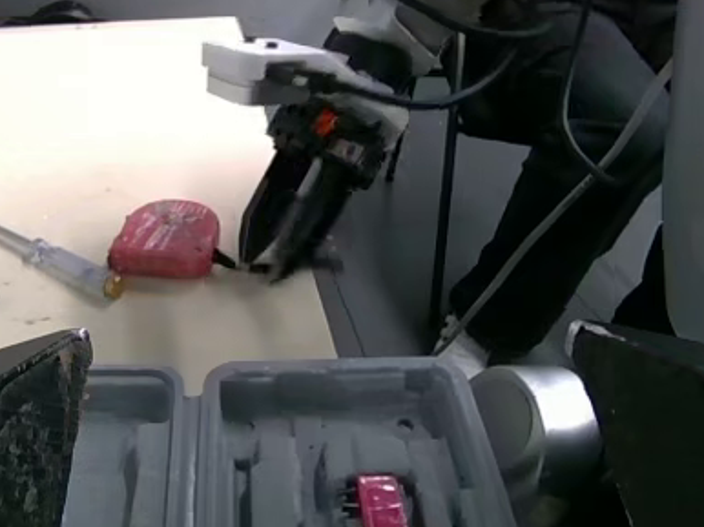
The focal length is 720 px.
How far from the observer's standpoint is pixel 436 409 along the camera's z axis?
1.038 ft

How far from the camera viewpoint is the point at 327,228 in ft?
1.273

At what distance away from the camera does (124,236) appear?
1.299 feet

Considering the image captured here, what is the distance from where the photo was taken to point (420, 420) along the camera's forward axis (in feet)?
1.035

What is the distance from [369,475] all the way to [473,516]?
4.1 cm

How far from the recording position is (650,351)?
89mm

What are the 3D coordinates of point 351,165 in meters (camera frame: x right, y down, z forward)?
(-0.001, -0.049, 0.367)

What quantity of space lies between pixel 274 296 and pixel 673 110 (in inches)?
8.27

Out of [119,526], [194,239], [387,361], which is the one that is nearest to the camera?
[119,526]

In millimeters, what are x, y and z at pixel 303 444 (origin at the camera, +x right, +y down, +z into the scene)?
(-20, 75, 299)

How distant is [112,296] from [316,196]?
0.394 ft

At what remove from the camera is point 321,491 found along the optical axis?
11.02 inches

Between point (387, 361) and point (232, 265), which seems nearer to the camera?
point (387, 361)

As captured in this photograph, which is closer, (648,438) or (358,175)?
(648,438)

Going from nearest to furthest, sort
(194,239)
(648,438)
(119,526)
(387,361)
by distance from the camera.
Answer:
(648,438)
(119,526)
(387,361)
(194,239)

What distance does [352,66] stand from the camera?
1.226 ft

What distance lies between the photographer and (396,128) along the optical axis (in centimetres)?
36.5

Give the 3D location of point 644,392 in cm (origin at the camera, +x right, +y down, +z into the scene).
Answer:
(3.4, 1.5, 8.9)

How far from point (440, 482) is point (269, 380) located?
0.271 ft

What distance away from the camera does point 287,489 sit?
27.7cm

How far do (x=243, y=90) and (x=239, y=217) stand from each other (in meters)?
0.120

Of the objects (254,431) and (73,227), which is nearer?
(254,431)

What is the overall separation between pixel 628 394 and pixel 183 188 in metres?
0.400
